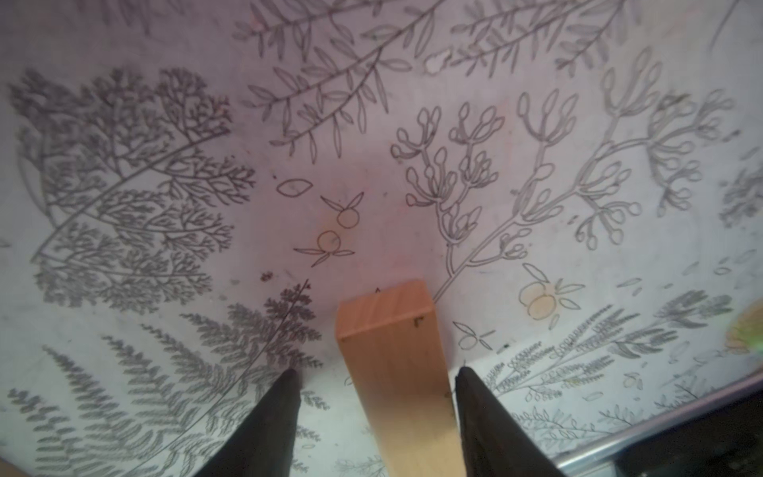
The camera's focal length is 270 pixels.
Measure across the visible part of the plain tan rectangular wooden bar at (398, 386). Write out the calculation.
Actual size ≈ 2.9 cm
Edge pixels: (358, 395), (448, 376)
Apparent size = √((448 - 358)² + (395 - 376)²) = 92 px
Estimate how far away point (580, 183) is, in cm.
8.5
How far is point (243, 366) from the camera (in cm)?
9.7
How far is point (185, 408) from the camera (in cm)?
10.2
